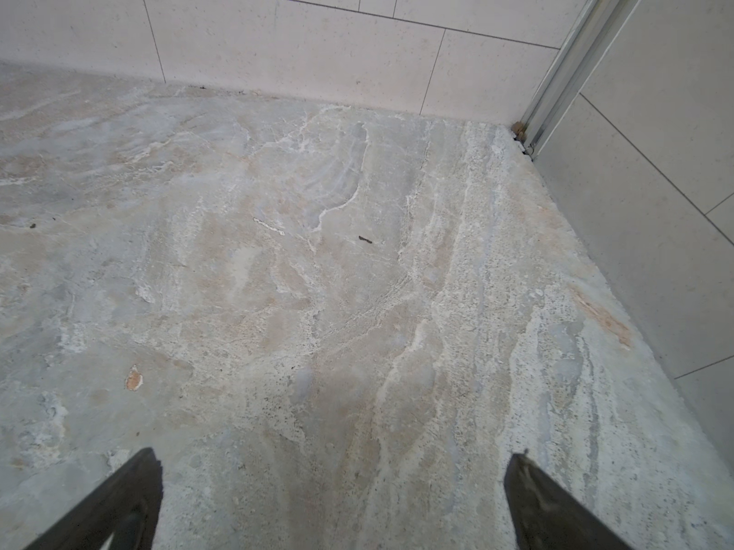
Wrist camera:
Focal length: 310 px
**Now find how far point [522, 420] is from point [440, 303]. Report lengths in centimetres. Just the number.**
8.0

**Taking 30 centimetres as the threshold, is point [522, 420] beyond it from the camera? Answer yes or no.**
No.

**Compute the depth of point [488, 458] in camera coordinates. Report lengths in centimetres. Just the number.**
16.4

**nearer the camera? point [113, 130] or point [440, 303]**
point [440, 303]

